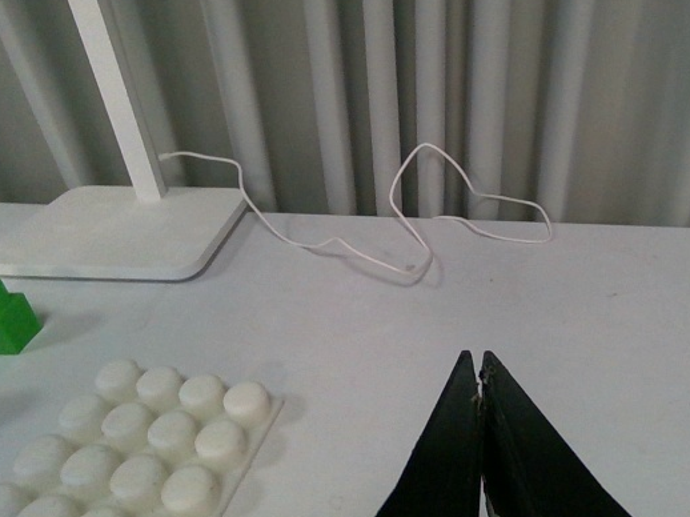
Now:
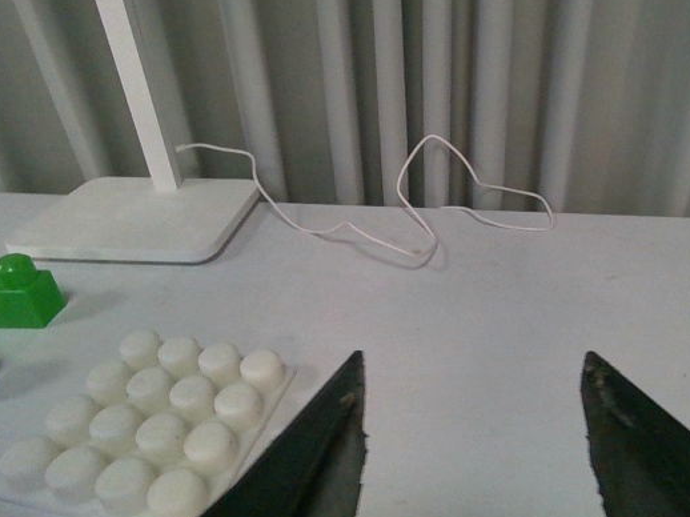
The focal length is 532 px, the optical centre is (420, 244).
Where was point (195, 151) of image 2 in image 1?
[179, 159]
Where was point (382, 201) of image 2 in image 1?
[375, 211]
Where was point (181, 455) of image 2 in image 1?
[159, 503]
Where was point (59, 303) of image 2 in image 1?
[34, 327]
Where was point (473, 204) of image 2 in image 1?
[469, 213]
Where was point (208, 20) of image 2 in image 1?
[191, 23]
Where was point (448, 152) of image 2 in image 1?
[442, 160]
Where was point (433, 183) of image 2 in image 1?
[427, 191]
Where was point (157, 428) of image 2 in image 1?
[133, 474]
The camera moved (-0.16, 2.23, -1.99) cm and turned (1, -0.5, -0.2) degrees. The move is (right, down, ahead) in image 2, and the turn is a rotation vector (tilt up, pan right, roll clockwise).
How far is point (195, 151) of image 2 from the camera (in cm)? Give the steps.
Match in image 1: (179, 159)
Lens distortion: small
Corrected for the turn = (179, 159) rotated by (-1, 0.5, 0.2) degrees = (185, 168)
Shift in y = 168 - 151 = 17 px
Pixels from centre = 168 - 244 = -76 px
Depth = (focal length × move down - pixels from centre × move ahead) / shift = (532 × 2.23 - (-76) × (-1.99)) / 17 = (1186.36 - 151.24) / 17 = 1035.12 / 17 = 60.9 cm
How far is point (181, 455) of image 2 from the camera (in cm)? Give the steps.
Match in image 1: (159, 503)
Lens distortion: small
Corrected for the turn = (159, 503) rotated by (-1, 0.5, 0.2) degrees = (162, 513)
Shift in y = 513 - 455 = 58 px
Pixels from centre = 513 - 244 = 269 px
Depth = (focal length × move down - pixels from centre × move ahead) / shift = (532 × 2.23 - 269 × (-1.99)) / 58 = (1186.36 - (-535.31)) / 58 = 1721.67 / 58 = 29.7 cm
